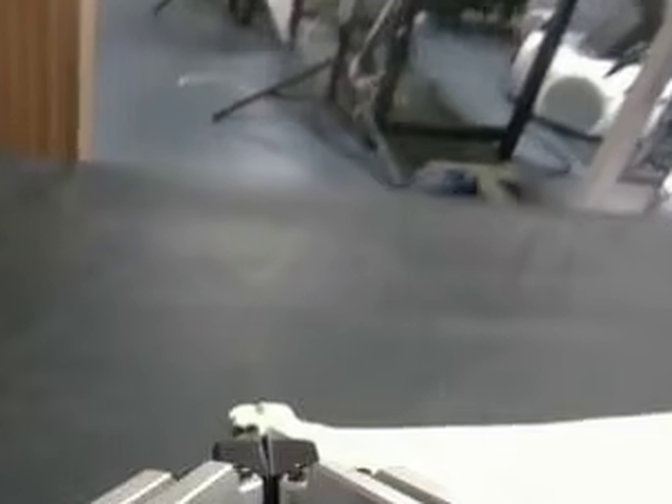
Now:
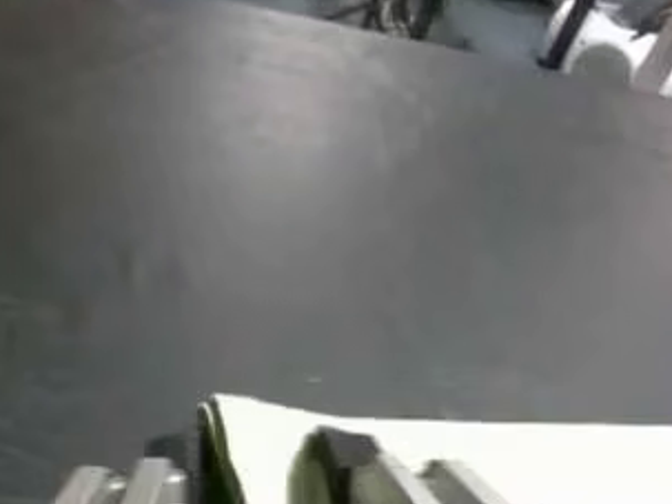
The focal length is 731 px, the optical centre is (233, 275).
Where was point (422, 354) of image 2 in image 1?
out of view
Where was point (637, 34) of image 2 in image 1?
[609, 70]
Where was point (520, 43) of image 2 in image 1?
[487, 80]
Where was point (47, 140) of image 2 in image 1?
out of view
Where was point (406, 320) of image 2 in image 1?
out of view
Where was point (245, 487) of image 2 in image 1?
out of view
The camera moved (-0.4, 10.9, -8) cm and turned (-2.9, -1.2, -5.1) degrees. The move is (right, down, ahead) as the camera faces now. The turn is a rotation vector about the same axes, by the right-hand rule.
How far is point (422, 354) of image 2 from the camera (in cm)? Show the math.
Same point in image 1: out of view, so can't triangulate
Estimated depth ≈ 28.9 cm
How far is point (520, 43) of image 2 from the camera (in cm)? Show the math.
Same point in image 1: (487, 80)
Lens distortion: small
With the camera's turn undone = (487, 80) rotated by (2.9, 1.2, 5.1) degrees = (526, 63)
Disparity in y = 63 - 43 = 20 px
Pixels from centre = 63 - 275 = -212 px
Depth = (focal length * move down - pixels from centre * move ahead) / disparity = (731 * 10.9 - (-212) * (-8)) / 20 = (7967.9 - 1696) / 20 = 6271.9 / 20 = 313.6 cm
